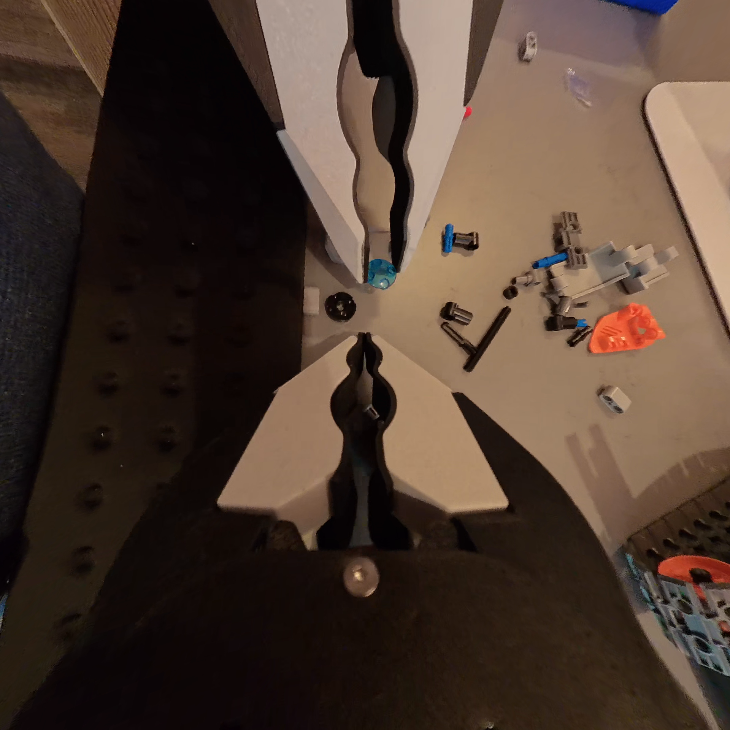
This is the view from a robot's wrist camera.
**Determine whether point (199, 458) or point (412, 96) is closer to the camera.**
point (199, 458)

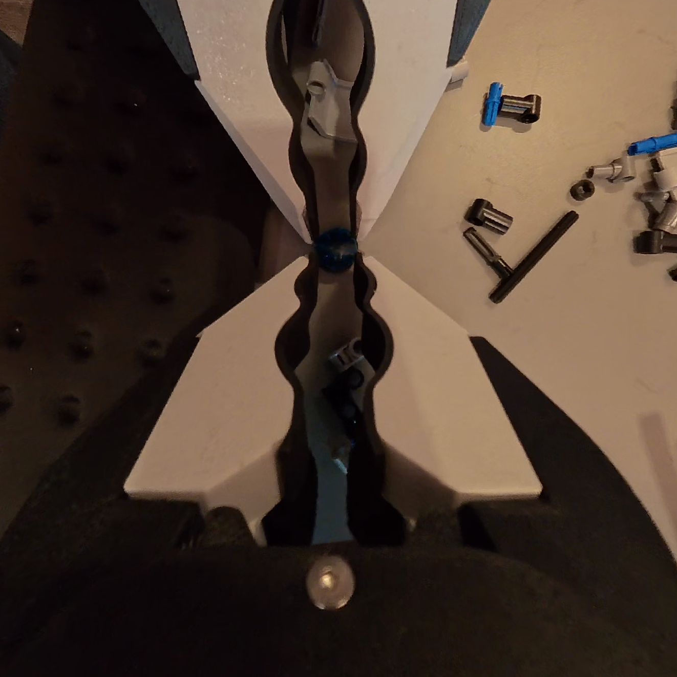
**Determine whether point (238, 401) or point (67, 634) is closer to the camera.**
point (67, 634)

